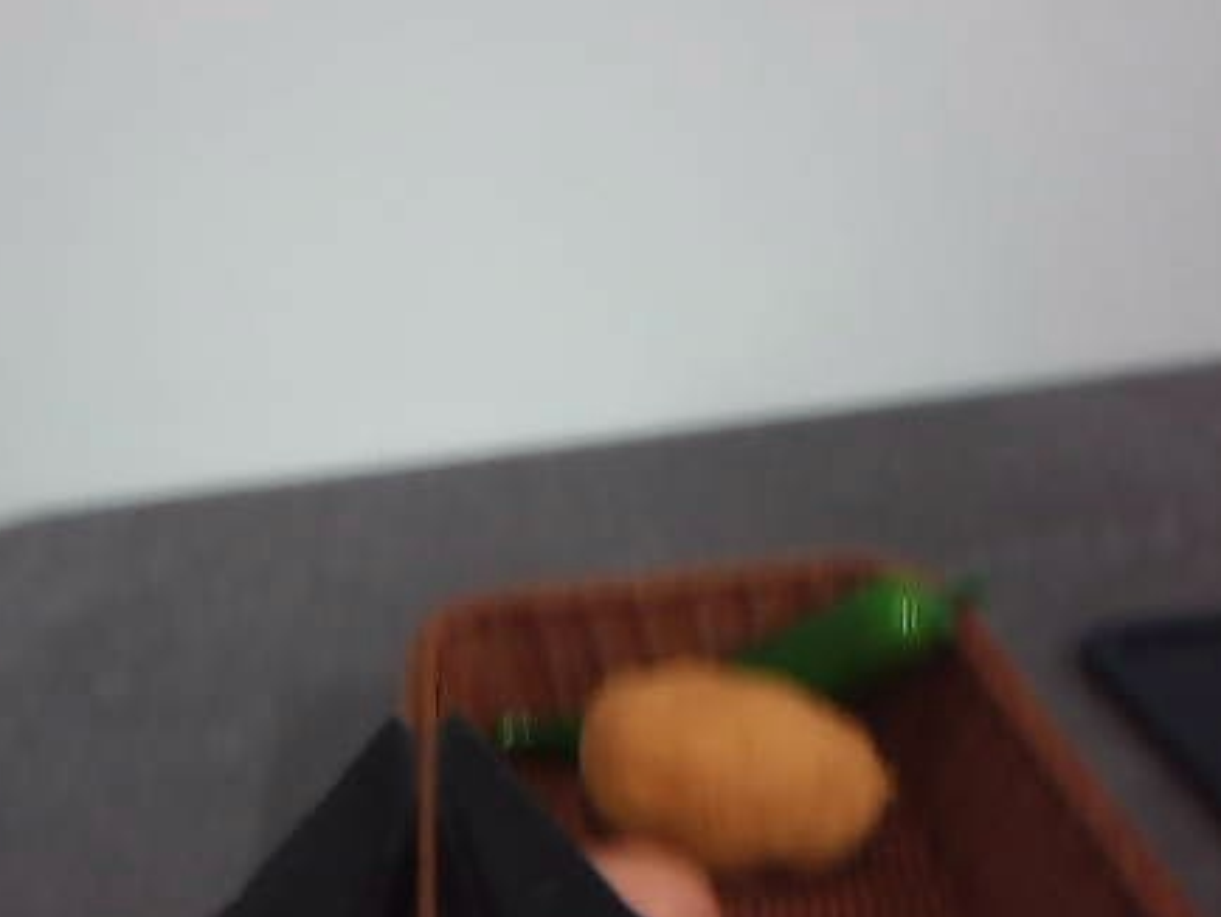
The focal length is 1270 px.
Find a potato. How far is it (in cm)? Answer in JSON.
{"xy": [727, 763], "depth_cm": 38.1}
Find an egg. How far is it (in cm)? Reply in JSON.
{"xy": [651, 876], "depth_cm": 36.0}
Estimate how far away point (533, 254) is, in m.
0.724
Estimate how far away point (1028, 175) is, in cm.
72.3
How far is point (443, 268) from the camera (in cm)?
72.4
